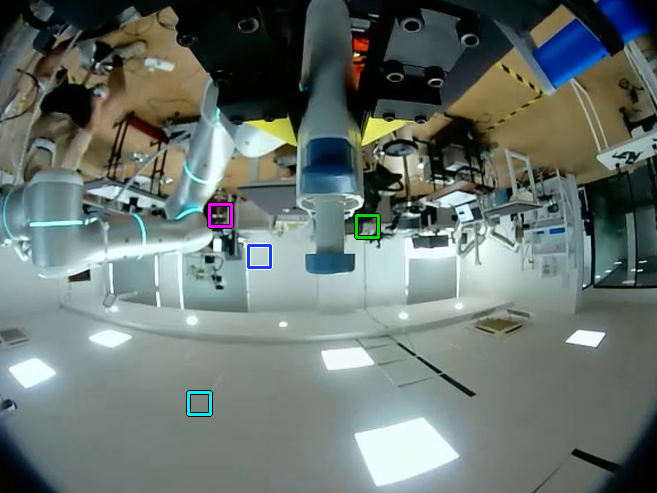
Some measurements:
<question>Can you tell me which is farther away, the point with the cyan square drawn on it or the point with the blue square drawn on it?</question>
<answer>the point with the blue square drawn on it</answer>
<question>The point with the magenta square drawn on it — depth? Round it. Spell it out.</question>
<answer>four hundred ten centimetres</answer>
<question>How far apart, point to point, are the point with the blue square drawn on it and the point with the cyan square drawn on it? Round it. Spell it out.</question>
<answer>three hundred sixty-nine centimetres</answer>
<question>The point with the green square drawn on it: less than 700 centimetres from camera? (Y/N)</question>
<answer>Y</answer>
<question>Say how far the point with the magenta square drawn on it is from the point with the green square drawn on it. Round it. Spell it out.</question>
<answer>two hundred sixty-seven centimetres</answer>
